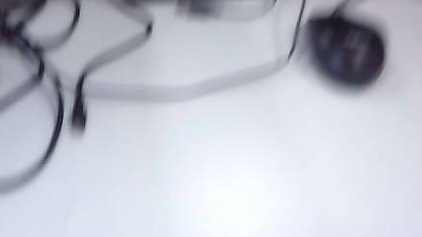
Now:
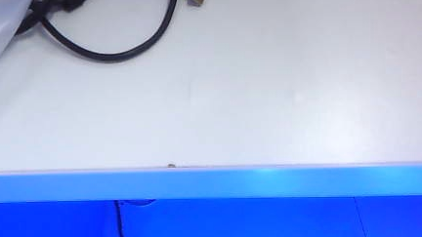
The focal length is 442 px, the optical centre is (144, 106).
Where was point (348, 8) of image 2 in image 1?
[202, 139]
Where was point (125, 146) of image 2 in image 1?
out of view
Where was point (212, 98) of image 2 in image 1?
[88, 227]
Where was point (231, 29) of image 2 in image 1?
[107, 157]
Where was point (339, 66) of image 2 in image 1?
[193, 194]
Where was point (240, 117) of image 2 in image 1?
out of view
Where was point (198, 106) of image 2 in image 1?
[75, 235]
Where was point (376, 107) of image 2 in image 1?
[219, 232]
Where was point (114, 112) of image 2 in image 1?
out of view
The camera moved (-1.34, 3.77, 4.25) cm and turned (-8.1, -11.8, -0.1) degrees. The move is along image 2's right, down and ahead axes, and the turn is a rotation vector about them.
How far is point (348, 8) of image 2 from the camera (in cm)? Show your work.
Same point in image 1: (202, 139)
Lens distortion: small
With the camera's turn undone = (202, 139) rotated by (8.1, 11.8, 0.1) degrees = (299, 76)
Parallax in y = 76 - 8 = 68 px
Pixels from centre = 76 - 106 = -30 px
Depth = (focal length * move down - pixels from centre * move ahead) / parallax = (442 * 3.77 - (-30) * 4.25) / 68 = (1666.34 - (-127.5)) / 68 = 1793.84 / 68 = 26.4 cm
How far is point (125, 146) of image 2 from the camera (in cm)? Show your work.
Same point in image 1: out of view, so can't triangulate
Depth ~ 21.6 cm
